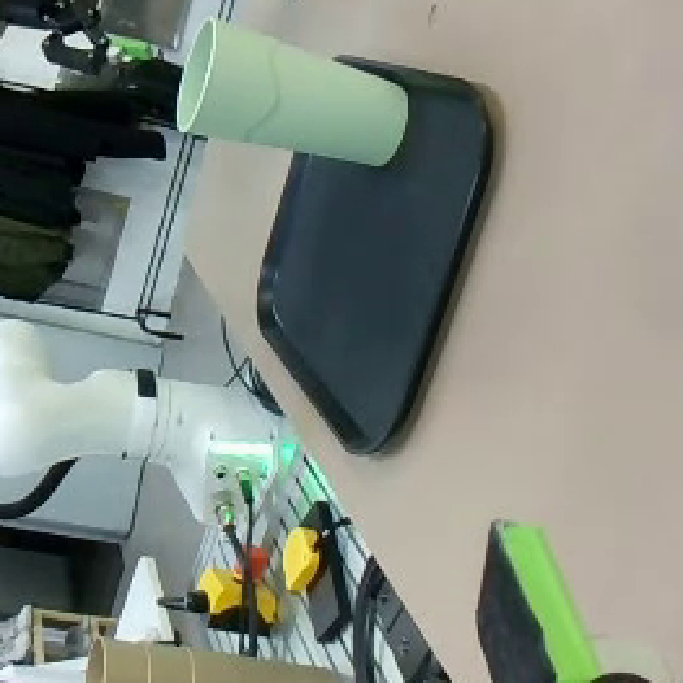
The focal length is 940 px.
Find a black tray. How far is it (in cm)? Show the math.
Position in the image: (364, 258)
Edge pixels: (315, 403), (425, 73)
Span in pixels = √((425 - 315)² + (403 - 73)²) = 348 px
Physical span ≈ 26.3 cm
Depth = focal length × physical span / span in pixels = 940 × 26.3 / 348 = 71.0 cm
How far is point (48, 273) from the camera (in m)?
4.415
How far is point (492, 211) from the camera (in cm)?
55.3
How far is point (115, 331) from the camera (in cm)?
467.1
